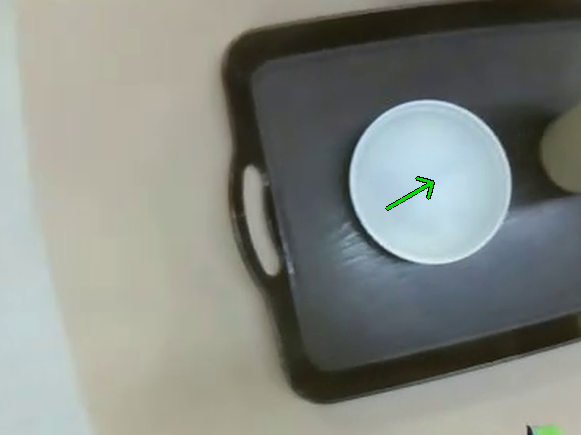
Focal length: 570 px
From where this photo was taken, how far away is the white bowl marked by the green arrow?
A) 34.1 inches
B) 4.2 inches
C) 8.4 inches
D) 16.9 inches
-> D
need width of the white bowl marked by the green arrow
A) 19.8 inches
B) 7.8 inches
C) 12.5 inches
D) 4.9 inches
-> D
